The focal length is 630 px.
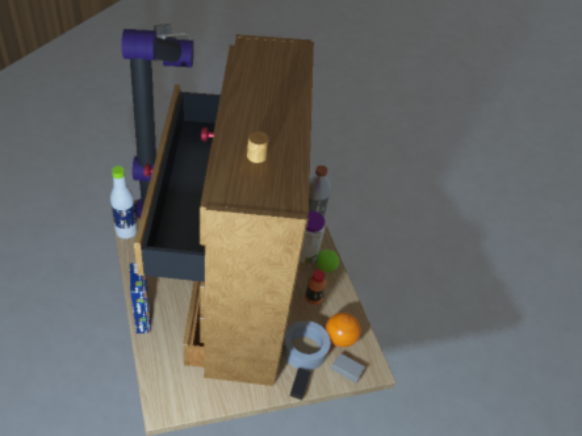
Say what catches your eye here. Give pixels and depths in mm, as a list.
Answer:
- bottle [122,205]: 1589 mm
- block [347,368]: 1476 mm
- cylinder [258,146]: 1069 mm

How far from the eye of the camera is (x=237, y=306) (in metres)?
1.211

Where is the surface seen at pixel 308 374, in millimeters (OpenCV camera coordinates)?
(39, 363, 1453)

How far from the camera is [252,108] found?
1195mm

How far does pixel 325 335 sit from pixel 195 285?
1.080ft

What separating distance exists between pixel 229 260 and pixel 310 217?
21.29 inches

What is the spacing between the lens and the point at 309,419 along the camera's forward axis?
2.403 meters

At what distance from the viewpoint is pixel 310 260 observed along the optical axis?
168.6 centimetres

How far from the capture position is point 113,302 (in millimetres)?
2642

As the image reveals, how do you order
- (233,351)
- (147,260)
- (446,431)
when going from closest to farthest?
(147,260) → (233,351) → (446,431)

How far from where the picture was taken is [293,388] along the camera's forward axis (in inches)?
56.15

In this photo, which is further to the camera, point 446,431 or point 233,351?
point 446,431

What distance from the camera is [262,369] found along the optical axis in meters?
1.390

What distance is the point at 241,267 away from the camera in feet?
3.667

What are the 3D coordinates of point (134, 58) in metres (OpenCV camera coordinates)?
(-0.350, -0.359, 1.390)

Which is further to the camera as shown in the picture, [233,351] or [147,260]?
[233,351]

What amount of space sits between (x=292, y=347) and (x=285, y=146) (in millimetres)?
543

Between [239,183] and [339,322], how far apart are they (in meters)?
0.569
